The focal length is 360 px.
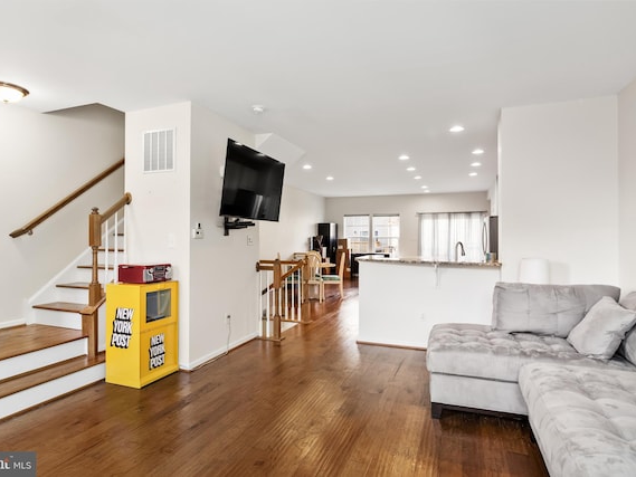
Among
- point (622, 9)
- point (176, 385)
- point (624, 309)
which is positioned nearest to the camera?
point (622, 9)

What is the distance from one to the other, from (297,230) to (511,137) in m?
6.35

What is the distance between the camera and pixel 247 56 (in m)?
2.54

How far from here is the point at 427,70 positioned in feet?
9.00

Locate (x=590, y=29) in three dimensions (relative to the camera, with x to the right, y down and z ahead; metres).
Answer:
(1.65, -1.27, 2.20)

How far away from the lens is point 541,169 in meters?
3.45

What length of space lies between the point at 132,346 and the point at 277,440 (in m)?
1.54

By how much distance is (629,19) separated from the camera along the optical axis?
6.90 feet

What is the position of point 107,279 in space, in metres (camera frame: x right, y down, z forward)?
(-2.08, 0.41, 3.58)

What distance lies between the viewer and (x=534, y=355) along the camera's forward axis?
238 centimetres

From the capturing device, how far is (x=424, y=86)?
3020 millimetres

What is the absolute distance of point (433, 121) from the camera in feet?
12.9

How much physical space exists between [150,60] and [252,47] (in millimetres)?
789

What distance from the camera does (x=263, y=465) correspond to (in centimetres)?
197

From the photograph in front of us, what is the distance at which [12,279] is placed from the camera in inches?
141

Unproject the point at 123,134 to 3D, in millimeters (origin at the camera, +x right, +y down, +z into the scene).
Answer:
(-2592, -1386, 4821)

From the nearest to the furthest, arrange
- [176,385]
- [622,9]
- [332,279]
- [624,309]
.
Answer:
1. [622,9]
2. [624,309]
3. [176,385]
4. [332,279]

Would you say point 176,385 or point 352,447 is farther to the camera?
point 176,385

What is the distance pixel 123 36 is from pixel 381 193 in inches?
338

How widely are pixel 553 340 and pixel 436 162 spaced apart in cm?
393

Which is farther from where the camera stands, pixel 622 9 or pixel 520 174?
pixel 520 174

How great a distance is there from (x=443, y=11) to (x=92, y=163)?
4180mm

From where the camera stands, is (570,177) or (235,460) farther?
(570,177)
